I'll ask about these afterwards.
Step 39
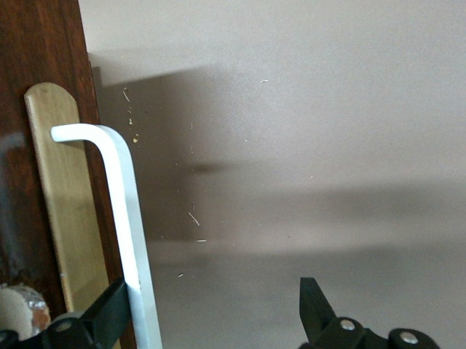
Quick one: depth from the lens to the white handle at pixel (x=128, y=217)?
12.9 cm.
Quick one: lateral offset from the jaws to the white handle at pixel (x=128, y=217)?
3.9 cm to the left.
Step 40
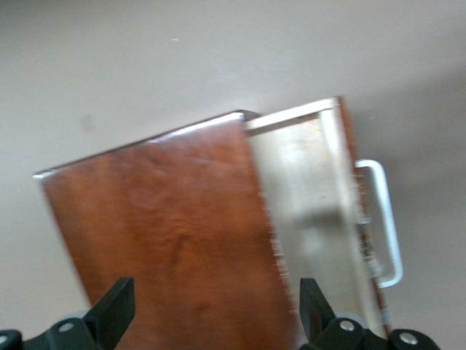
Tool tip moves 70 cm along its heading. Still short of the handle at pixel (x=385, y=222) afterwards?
No.
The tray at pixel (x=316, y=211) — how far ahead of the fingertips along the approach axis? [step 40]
21.4 cm.
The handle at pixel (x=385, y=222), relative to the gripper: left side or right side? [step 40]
Right.
